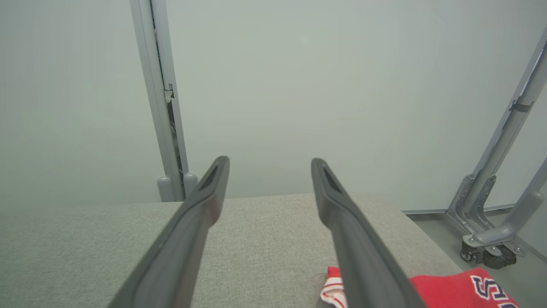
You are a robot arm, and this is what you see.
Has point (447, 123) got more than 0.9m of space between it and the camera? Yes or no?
No

